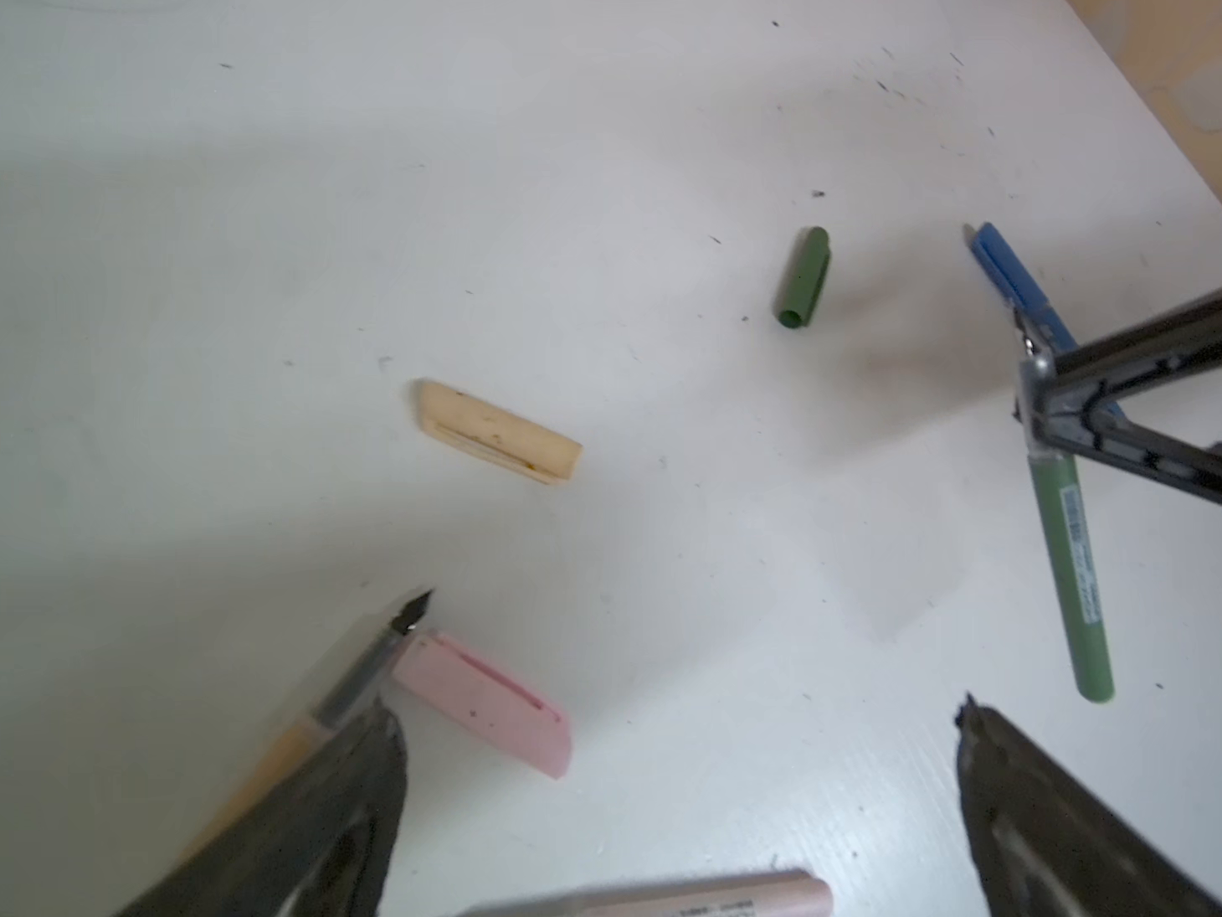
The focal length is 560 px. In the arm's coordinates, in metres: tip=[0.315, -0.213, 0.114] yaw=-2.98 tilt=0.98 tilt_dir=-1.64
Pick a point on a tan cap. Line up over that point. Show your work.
Tan cap: pixel (498, 432)
Spot straight below the gripper: (574, 738)
Offset right in the picture ≈ -0.036 m
Offset up in the picture ≈ 0.089 m
Picture right, in the arm's axes = (cos(yaw), sin(yaw)) = (cos(-2.98), sin(-2.98)) = (-0.987, -0.161)
Picture up, in the arm's axes = (-sin(yaw), cos(yaw)) = (0.161, -0.987)
Move = offset right × picture right + offset up × picture up = -0.036 × (-0.987, -0.161) + 0.089 × (0.161, -0.987) = (0.050, -0.082) m
New position = tip + move = (0.315, -0.213) + (0.050, -0.082) = (0.365, -0.295) m
Distance to move = √(0.050² + (-0.082)²) = 0.096 m
Lined up before moving (within 0.02 m)? 0.096 ≥ 0.02, so no
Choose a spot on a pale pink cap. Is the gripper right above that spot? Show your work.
Pale pink cap: pixel (490, 707)
Spot straight below the gripper: (574, 738)
Offset right in the picture ≈ -0.026 m
Offset up in the picture ≈ 0.008 m
Picture right, in the arm's axes = (cos(yaw), sin(yaw)) = (cos(-2.98), sin(-2.98)) = (-0.987, -0.161)
Picture up, in the arm's axes = (-sin(yaw), cos(yaw)) = (0.161, -0.987)
Move = offset right × picture right + offset up × picture up = -0.026 × (-0.987, -0.161) + 0.008 × (0.161, -0.987) = (0.027, -0.004) m
New position = tip + move = (0.315, -0.213) + (0.027, -0.004) = (0.342, -0.217) m
Distance to move = √(0.027² + (-0.004)²) = 0.027 m
Lined up (within 0.02 m)? 0.027 ≥ 0.02, so no
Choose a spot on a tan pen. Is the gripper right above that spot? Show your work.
Tan pen: pixel (367, 658)
Spot straight below the gripper: (574, 738)
Offset right in the picture ≈ -0.063 m
Offset up in the picture ≈ 0.020 m
Picture right, in the arm's axes = (cos(yaw), sin(yaw)) = (cos(-2.98), sin(-2.98)) = (-0.987, -0.161)
Picture up, in the arm's axes = (-sin(yaw), cos(yaw)) = (0.161, -0.987)
Move = offset right × picture right + offset up × picture up = -0.063 × (-0.987, -0.161) + 0.020 × (0.161, -0.987) = (0.065, -0.010) m
New position = tip + move = (0.315, -0.213) + (0.065, -0.010) = (0.380, -0.223) m
Distance to move = √(0.065² + (-0.010)²) = 0.066 m
Lined up (within 0.02 m)? 0.066 ≥ 0.02, so no
